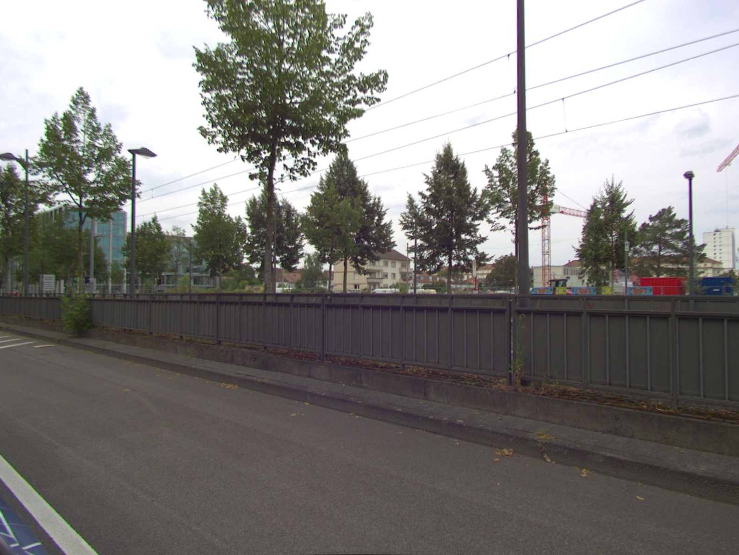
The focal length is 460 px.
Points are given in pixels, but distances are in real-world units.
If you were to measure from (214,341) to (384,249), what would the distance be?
30517mm

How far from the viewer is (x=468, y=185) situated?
29994 mm

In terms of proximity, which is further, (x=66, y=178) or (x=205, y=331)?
(x=66, y=178)

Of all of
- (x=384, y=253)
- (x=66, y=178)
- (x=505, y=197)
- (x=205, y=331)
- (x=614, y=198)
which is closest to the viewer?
(x=205, y=331)

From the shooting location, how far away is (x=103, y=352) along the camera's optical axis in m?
10.2

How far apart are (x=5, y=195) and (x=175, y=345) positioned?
1833cm

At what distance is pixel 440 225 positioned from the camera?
31.1 metres

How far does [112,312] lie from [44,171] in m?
5.55

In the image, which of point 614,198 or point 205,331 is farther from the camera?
point 614,198

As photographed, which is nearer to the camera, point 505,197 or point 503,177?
point 503,177

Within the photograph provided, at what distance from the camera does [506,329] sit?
4.89 meters

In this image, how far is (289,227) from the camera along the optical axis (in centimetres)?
4510

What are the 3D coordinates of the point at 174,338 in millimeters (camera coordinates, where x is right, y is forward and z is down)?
(-4056, 9535, 1227)

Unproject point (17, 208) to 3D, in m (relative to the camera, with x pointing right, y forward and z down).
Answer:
(-16.45, 21.20, -3.14)

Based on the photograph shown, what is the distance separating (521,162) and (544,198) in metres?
12.7

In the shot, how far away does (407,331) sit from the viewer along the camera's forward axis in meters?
5.71

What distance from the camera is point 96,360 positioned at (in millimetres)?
9219

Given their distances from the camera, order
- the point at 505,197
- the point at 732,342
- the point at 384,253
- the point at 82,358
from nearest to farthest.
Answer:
the point at 732,342 < the point at 82,358 < the point at 505,197 < the point at 384,253

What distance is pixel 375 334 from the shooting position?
6050 millimetres

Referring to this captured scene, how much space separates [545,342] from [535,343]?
0.10 m

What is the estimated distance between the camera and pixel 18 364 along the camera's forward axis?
894cm

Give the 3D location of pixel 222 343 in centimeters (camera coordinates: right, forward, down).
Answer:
(-271, 848, 119)

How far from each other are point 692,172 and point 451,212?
1696 centimetres
